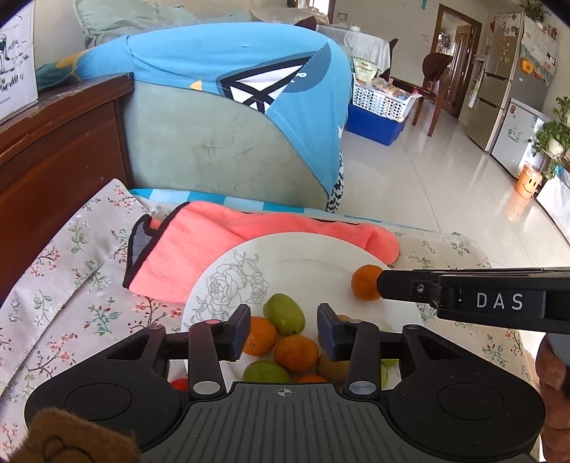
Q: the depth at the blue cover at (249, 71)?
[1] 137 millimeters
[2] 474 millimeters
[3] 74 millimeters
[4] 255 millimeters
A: [4]
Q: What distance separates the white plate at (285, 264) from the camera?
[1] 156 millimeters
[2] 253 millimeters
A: [2]
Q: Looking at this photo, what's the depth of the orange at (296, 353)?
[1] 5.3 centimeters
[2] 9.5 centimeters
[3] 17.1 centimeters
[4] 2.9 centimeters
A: [3]
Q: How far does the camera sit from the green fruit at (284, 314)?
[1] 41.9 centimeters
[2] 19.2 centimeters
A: [2]
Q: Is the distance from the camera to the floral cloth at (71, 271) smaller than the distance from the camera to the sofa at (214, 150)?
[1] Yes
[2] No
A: [1]
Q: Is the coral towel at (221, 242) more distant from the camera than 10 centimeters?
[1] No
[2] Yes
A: [2]
